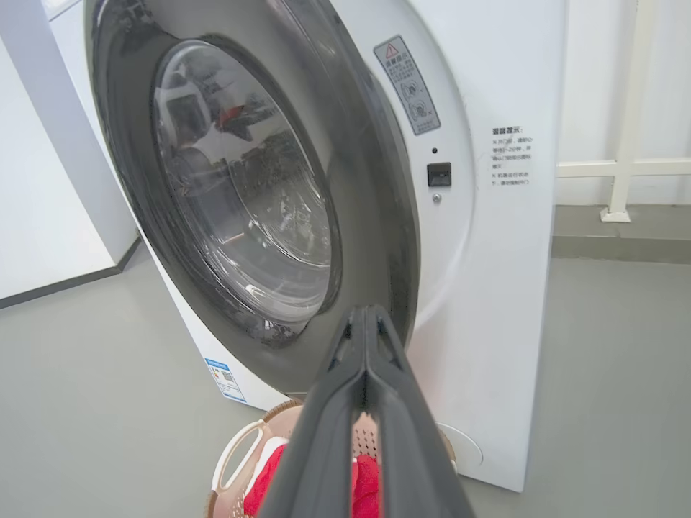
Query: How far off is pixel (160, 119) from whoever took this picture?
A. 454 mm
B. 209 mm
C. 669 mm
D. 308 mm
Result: A.
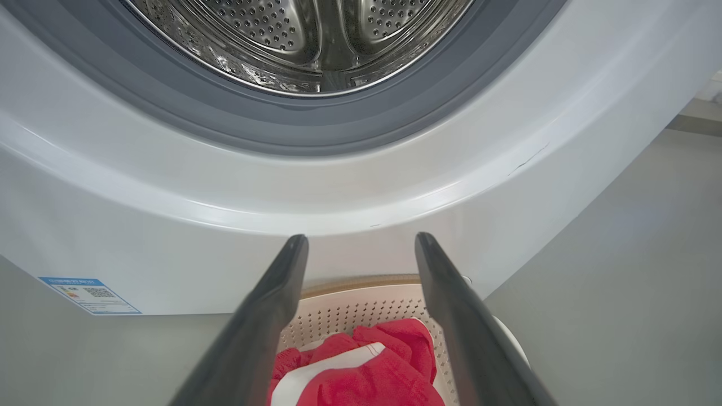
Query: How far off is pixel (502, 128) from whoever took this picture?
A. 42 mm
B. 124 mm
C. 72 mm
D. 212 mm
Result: D.
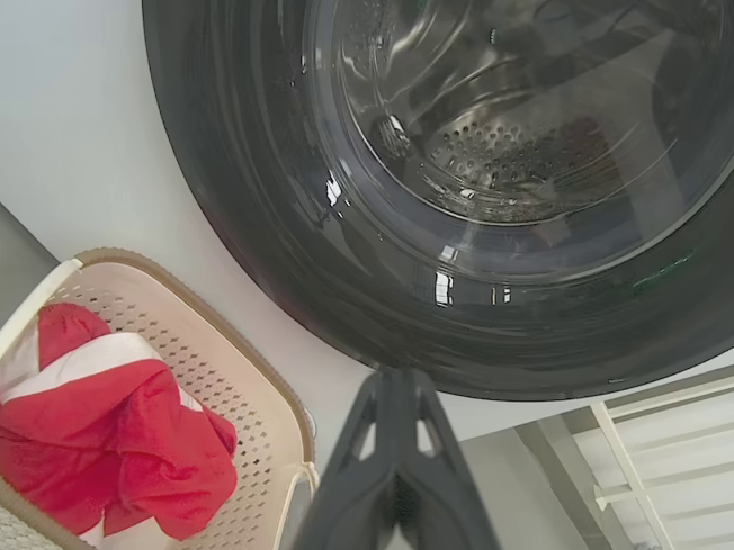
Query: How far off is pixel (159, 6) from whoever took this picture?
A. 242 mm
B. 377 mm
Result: B.
